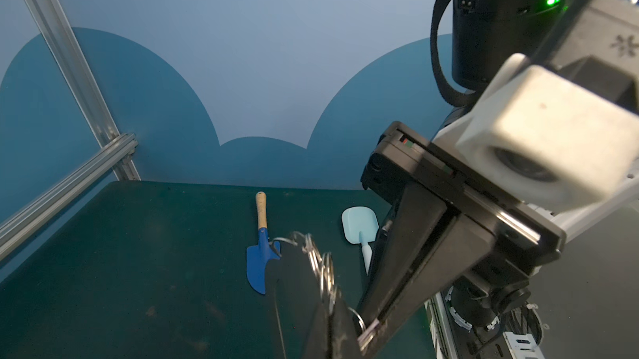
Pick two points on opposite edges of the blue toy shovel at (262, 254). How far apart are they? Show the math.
True size ≈ 19.7 cm
Edges: (262, 192), (262, 294)
Size in the image = 294 - 192 = 102 px
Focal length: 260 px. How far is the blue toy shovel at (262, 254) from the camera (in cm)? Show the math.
Depth = focal length * true size / size in the image = 260 * 19.7 / 102 = 50.2 cm
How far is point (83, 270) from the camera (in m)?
0.460
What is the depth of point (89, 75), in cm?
55.1
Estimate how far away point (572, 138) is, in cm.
6.3
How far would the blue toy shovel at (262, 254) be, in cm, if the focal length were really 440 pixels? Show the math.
Depth = focal length * true size / size in the image = 440 * 19.7 / 102 = 85.0 cm
